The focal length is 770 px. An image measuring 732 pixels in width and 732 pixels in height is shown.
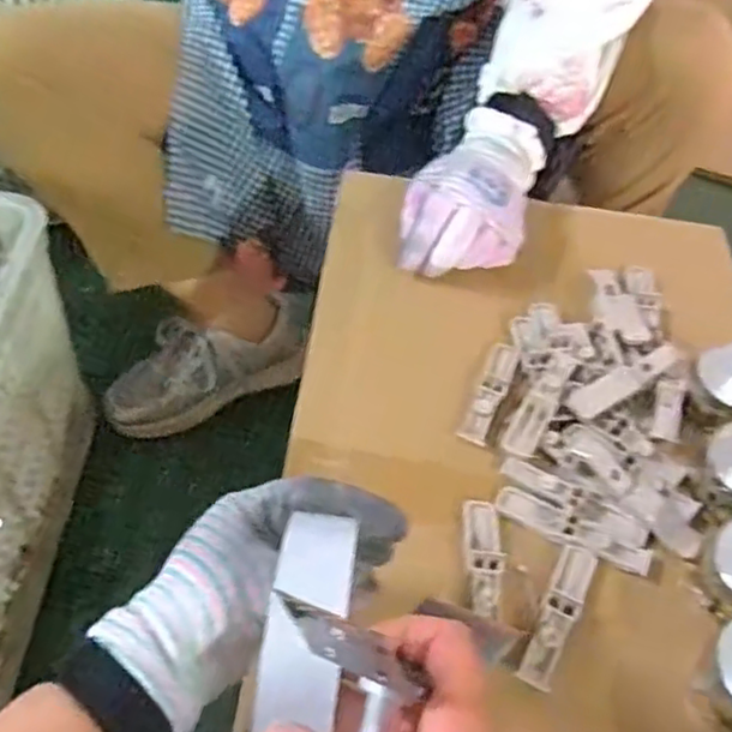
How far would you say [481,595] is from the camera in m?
0.457

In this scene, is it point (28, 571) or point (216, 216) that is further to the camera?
point (216, 216)

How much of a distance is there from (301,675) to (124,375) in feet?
2.122

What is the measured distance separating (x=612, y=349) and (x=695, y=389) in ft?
0.220

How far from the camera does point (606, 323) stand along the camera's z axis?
0.609 metres

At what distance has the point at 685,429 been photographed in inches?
21.87

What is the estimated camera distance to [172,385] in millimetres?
900

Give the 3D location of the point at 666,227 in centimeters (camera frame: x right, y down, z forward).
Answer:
(27.6, -12.7, 71.1)

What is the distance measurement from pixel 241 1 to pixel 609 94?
389mm

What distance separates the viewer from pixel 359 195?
678mm

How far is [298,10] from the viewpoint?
2.552 ft

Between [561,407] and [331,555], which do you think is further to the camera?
[561,407]

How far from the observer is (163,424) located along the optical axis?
0.919 meters

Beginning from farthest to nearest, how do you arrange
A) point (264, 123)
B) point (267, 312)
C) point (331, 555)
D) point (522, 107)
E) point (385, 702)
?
point (267, 312) > point (264, 123) > point (522, 107) > point (331, 555) > point (385, 702)

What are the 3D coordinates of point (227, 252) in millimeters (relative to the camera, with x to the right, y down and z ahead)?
(-159, -130, 888)

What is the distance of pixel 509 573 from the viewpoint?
0.472 metres

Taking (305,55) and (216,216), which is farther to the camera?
(216,216)

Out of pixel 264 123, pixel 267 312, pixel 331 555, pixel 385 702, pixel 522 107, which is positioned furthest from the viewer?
pixel 267 312

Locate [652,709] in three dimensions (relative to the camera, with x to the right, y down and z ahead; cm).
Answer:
(16.2, 19.4, 43.7)

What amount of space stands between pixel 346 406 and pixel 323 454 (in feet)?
0.165

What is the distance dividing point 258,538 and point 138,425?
59.1 centimetres

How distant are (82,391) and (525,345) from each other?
51.2cm

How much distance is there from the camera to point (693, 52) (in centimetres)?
72.0
